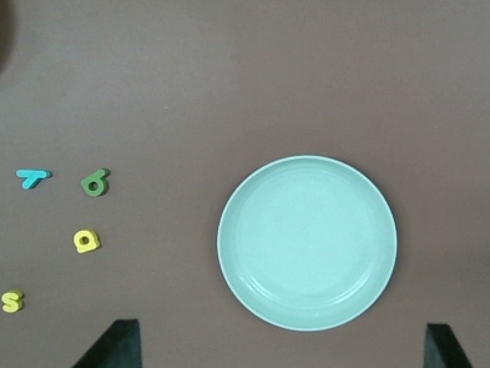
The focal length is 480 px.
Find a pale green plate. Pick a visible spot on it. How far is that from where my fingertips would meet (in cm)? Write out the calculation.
Where the fingertips would meet: pixel (286, 333), depth ≈ 16.4 cm
Pale green plate: pixel (308, 227), depth ≈ 55.1 cm
Ahead = object depth − fingertip depth = 55.1 − 16.4 = 38.7 cm
Right of the fingertips ≈ -0.1 cm
Down from the fingertips ≈ 2.0 cm
Straight-line distance = √(ahead² + right² + down²) = √(38.7² + (-0.1)² + 2.0²) = 38.8 cm
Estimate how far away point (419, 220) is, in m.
0.55
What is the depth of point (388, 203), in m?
0.55
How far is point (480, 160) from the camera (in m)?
0.55
